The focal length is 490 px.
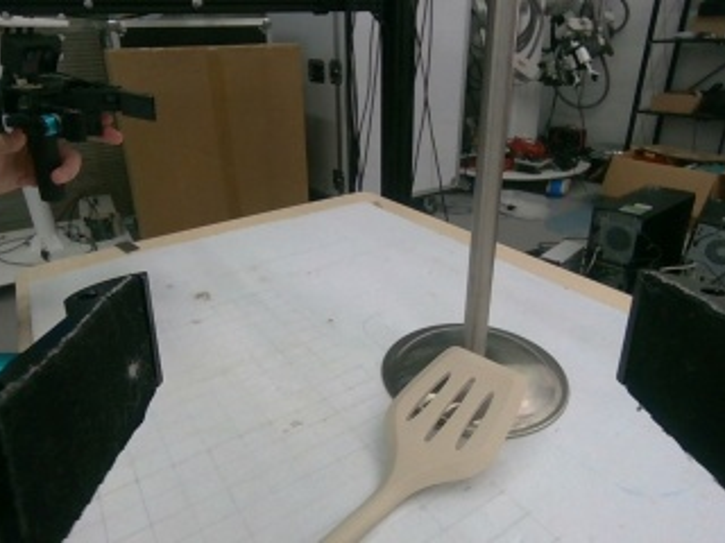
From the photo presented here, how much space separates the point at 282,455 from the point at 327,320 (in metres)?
0.18

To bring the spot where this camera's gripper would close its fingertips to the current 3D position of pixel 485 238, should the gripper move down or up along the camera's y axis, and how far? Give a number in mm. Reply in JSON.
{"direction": "up", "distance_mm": 30}

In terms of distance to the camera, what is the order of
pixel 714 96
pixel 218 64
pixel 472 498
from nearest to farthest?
pixel 472 498, pixel 218 64, pixel 714 96

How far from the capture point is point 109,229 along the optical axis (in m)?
2.17

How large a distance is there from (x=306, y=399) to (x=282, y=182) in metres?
1.86

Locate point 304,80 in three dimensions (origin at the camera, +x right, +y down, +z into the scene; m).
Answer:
(-0.291, -0.955, 2.439)

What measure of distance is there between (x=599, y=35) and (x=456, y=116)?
3.894 ft

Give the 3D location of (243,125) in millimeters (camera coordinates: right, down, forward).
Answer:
(-488, -596, 1983)

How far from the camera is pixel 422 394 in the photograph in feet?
1.13

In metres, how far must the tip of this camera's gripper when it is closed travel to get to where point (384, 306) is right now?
0.41

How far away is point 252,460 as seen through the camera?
1.079ft

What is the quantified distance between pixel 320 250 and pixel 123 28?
1.87 m

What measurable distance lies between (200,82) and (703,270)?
1.85 m

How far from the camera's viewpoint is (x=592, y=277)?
1766mm

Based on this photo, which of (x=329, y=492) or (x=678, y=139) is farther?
(x=678, y=139)

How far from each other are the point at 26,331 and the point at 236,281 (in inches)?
8.74

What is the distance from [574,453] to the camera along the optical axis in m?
0.33

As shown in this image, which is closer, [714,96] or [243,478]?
[243,478]

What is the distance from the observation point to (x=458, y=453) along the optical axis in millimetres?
306

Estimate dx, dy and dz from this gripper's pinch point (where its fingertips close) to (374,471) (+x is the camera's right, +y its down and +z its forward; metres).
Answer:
(0.005, 0.124, 0.207)

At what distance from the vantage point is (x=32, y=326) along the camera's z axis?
19.30 inches

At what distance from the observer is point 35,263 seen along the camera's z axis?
197.4 cm

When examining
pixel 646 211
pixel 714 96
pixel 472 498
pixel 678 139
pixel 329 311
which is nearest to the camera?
pixel 472 498

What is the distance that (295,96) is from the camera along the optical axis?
2.06m

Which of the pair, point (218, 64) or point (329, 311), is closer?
point (329, 311)

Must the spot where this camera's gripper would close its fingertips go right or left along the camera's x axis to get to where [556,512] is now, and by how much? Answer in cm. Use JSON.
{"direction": "right", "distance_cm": 11.0}

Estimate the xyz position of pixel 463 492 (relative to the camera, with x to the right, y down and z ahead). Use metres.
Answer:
(0.061, 0.136, 0.306)
